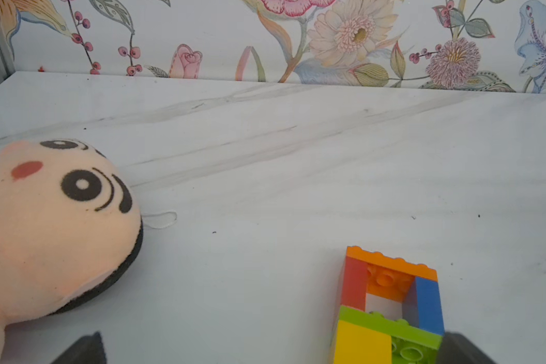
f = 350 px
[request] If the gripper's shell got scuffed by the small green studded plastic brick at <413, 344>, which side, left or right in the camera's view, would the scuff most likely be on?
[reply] Right
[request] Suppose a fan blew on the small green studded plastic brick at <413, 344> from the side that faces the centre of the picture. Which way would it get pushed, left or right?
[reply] Right
